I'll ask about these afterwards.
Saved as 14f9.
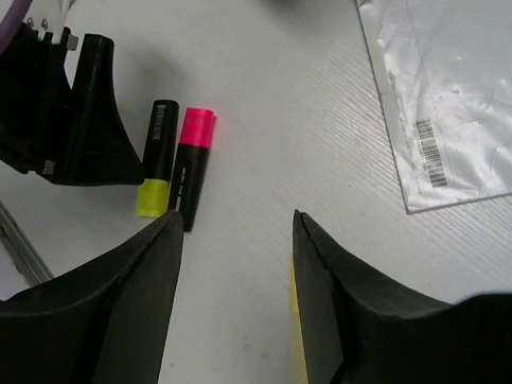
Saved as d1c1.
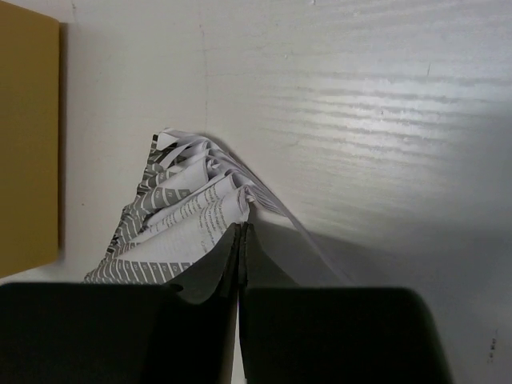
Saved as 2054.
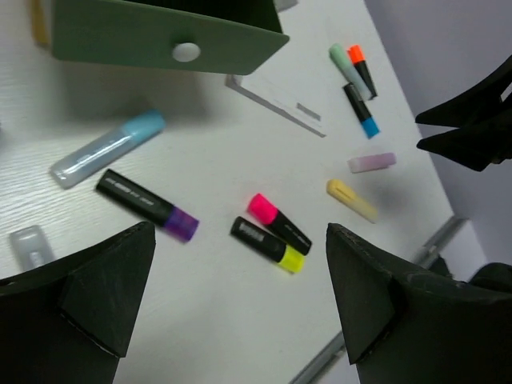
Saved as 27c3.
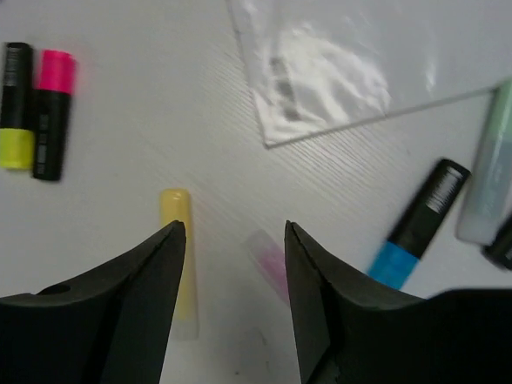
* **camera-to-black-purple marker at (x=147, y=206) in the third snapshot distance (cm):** 30.5
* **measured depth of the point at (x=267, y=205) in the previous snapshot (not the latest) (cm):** 38.5
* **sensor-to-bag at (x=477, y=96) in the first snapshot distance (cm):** 29.2
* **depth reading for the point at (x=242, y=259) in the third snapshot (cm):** 36.8
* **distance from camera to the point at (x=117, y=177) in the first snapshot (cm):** 31.8
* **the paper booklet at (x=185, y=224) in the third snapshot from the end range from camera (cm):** 16.6
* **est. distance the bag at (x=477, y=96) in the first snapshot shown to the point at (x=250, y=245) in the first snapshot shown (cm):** 20.3
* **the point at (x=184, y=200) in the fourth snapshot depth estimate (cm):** 26.2
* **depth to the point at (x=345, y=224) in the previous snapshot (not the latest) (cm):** 48.4
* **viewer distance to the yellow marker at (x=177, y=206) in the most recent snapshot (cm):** 26.0
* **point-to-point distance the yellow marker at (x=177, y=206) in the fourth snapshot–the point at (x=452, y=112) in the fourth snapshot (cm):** 21.8
